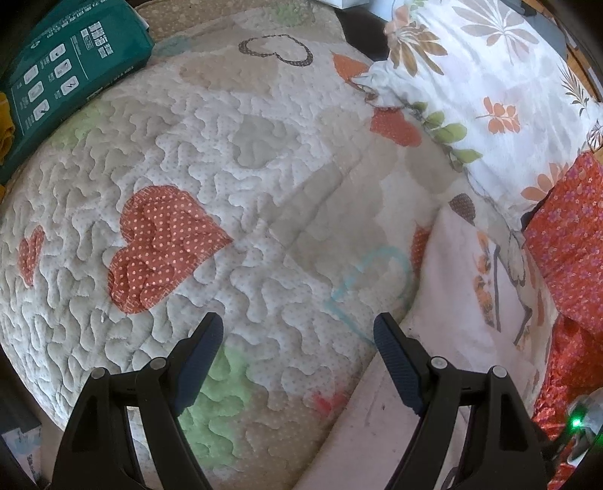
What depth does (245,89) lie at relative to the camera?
0.197 meters

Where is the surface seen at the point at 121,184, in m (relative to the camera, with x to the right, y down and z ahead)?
(-0.135, -0.052, 0.133)

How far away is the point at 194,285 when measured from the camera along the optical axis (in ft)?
0.447

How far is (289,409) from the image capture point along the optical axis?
0.133 meters

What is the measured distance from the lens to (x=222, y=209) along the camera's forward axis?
158 mm

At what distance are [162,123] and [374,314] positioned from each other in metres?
0.250

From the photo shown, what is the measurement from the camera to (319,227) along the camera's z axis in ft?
0.610

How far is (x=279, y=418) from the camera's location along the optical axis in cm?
12.8

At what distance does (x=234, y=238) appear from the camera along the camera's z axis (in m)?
0.156

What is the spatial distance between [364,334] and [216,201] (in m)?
0.154

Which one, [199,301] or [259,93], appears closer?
[199,301]

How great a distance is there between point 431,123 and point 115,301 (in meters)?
0.431

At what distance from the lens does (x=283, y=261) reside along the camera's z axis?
16.7cm

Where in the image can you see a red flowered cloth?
[569, 245]

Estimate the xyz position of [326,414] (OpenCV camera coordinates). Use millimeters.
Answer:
(21, 119, 140)

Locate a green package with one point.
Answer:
[68, 64]

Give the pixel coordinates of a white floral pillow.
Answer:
[475, 75]

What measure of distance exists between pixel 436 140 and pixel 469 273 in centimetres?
20.9

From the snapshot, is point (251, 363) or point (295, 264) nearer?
point (251, 363)

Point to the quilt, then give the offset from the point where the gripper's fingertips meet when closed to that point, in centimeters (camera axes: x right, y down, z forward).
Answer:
[196, 136], offset (-8.7, -13.4, 3.5)

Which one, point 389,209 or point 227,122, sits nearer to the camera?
point 227,122
